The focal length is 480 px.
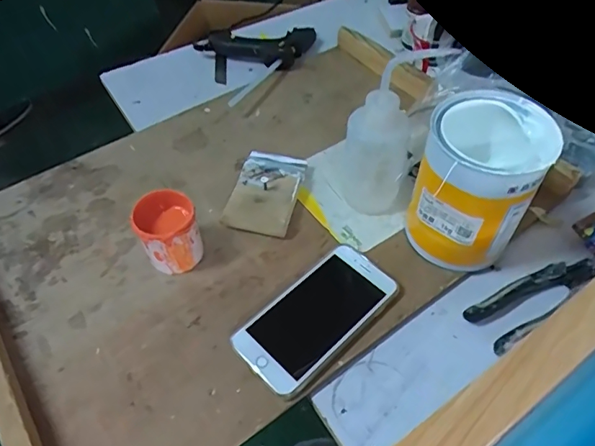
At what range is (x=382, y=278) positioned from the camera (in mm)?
474

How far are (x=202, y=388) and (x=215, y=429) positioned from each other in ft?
0.123

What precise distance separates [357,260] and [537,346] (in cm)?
21.8

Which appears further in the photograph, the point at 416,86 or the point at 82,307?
the point at 416,86

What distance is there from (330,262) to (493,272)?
16.7cm

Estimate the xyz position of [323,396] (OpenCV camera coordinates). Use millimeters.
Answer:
(22, 152, 422)

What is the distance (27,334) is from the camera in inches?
17.44

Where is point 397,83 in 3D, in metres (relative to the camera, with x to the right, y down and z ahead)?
(0.132, -0.185, 0.641)

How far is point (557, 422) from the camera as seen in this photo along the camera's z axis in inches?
11.29

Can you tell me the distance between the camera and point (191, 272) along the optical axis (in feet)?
1.615

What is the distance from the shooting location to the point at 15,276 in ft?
1.586

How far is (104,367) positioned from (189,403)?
8.5cm

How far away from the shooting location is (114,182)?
56.7cm

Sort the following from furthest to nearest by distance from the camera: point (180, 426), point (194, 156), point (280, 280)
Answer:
point (194, 156) > point (280, 280) > point (180, 426)

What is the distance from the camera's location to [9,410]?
378mm

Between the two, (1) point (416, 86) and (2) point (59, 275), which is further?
(1) point (416, 86)

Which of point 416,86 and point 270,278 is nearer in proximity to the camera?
point 270,278

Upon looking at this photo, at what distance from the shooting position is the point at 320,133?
636 mm

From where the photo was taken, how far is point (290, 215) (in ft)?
1.712

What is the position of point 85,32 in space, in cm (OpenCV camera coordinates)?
(-71.5, -64.2, 162.8)

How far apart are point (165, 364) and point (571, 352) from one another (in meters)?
0.316

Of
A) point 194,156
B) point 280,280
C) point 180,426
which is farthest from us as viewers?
point 194,156

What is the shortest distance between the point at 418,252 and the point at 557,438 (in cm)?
24.5
